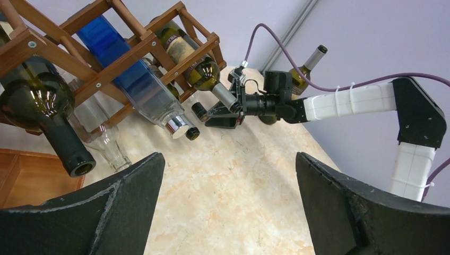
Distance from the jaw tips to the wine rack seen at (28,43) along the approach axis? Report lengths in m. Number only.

0.139

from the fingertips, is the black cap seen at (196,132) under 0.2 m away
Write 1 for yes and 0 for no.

0

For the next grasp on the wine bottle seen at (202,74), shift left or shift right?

left

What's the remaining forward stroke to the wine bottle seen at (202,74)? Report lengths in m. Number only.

0.322

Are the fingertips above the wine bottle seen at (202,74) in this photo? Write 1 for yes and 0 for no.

0

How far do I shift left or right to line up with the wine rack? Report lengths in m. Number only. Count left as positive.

+0.211

